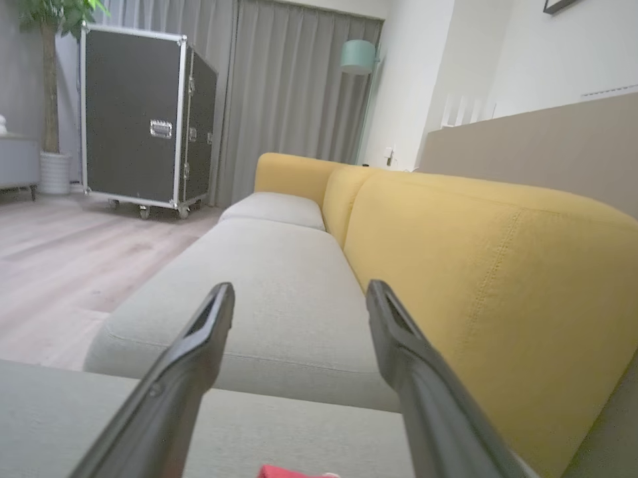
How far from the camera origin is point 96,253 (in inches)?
65.56

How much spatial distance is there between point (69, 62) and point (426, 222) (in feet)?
12.279

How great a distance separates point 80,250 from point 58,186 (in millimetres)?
1507

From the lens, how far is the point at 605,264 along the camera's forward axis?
46.9 cm

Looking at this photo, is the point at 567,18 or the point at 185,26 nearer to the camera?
the point at 567,18

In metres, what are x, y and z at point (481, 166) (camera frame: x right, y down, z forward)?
(0.537, -0.237, 1.145)

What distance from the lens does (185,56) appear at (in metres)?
2.216

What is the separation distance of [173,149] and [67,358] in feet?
5.900

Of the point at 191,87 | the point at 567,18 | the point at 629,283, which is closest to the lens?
the point at 629,283

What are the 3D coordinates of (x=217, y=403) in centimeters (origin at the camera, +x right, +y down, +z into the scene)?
(-12.0, 19.5, 36.7)

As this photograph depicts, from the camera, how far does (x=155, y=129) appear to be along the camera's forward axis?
230.1 centimetres

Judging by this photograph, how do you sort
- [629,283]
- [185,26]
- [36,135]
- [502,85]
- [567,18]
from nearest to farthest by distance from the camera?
[629,283] < [567,18] < [502,85] < [36,135] < [185,26]

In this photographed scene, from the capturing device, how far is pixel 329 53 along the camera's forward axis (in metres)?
3.277

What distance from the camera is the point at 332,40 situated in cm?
325.7

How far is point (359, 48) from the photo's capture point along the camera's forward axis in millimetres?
2786

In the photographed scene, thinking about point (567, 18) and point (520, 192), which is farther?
point (567, 18)

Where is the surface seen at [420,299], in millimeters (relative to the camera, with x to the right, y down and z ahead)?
(191, 115, 628)

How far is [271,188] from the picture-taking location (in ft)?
8.904

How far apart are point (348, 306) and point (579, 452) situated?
48.7cm

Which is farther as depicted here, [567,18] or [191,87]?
[191,87]

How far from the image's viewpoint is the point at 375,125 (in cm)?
287.9

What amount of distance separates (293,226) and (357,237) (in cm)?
32.2

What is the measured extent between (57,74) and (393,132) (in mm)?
2907
